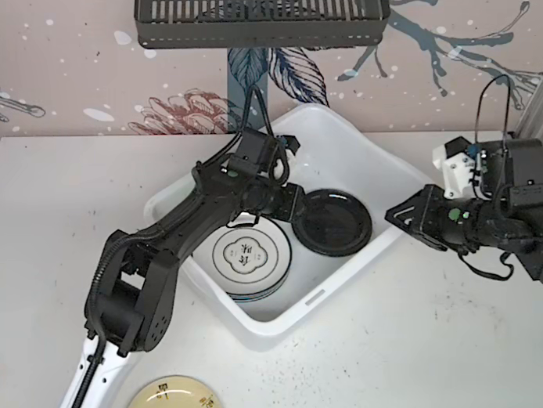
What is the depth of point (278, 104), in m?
1.204
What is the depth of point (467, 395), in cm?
89.7
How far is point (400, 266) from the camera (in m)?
1.031
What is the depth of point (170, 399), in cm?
87.6
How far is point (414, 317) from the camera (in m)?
0.969
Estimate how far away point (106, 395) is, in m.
0.671
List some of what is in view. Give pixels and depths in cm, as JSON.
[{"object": "black hanging wire basket", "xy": [179, 6], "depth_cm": 95.6}]
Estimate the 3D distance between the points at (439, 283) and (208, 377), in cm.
44.1
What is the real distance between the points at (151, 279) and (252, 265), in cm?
36.7
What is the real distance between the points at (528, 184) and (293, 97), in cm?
64.8
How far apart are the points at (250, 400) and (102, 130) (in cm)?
67.1
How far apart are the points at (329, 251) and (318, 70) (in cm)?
37.5
